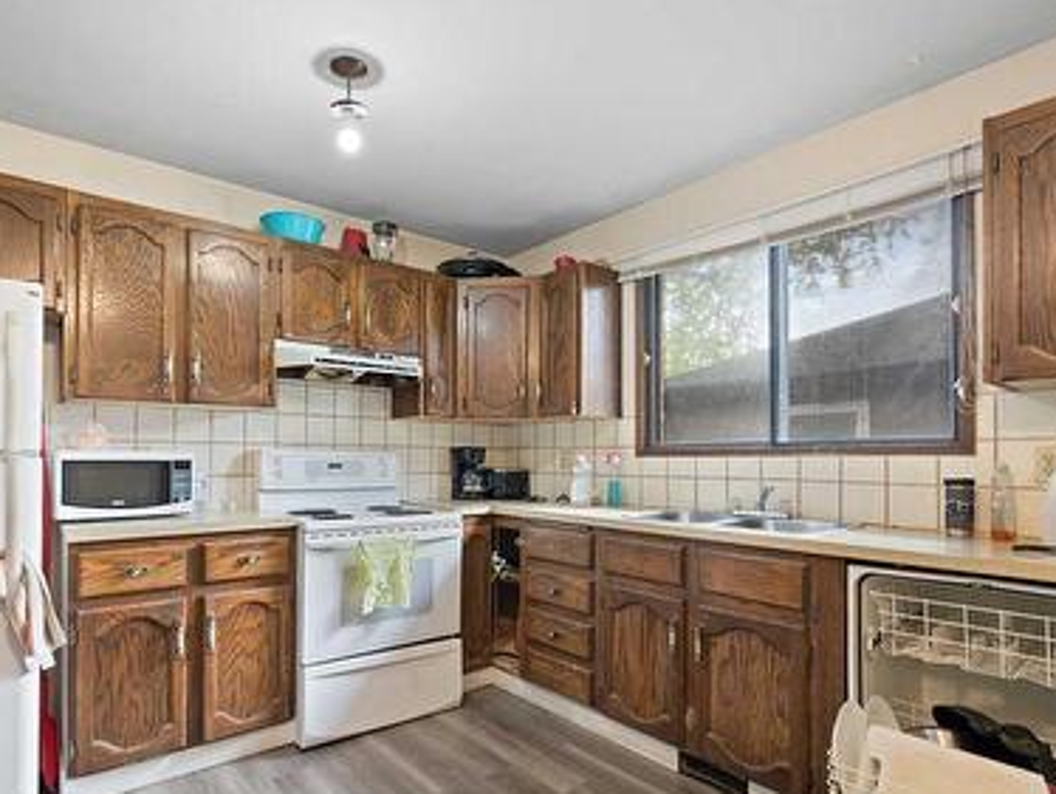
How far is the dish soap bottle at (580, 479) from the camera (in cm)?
306.4
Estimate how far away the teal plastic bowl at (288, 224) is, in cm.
267.9
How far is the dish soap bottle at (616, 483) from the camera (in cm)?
302.7
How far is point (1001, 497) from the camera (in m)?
1.819
